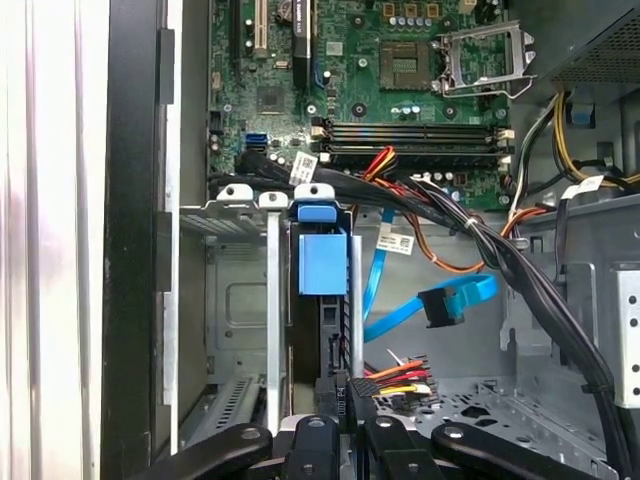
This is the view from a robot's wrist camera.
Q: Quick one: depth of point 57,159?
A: 0.324 metres
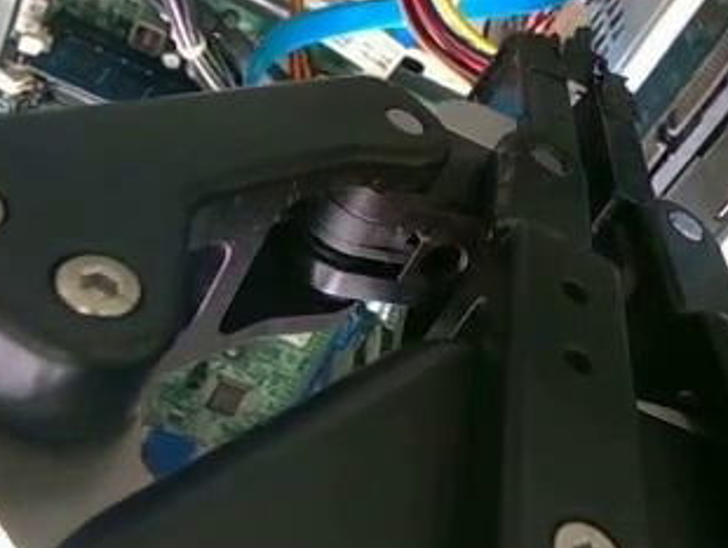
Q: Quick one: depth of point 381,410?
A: 0.078 metres
